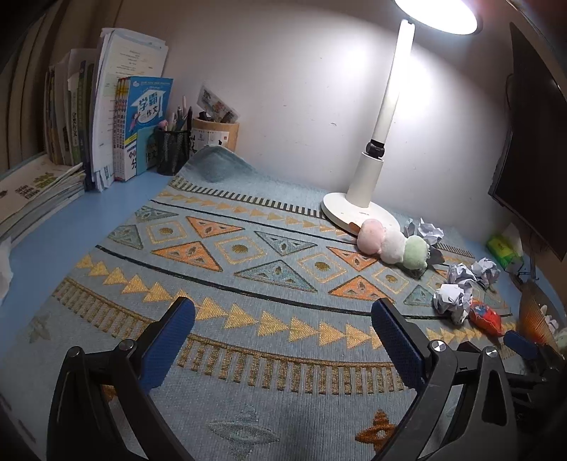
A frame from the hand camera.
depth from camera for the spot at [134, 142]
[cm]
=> Looks like 32 centimeters.
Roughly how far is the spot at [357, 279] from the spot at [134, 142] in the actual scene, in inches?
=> My estimate is 18 inches.
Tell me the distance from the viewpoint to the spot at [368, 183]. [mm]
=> 373 millimeters.
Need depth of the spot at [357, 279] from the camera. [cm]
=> 24 centimeters.
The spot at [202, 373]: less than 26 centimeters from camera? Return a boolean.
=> True
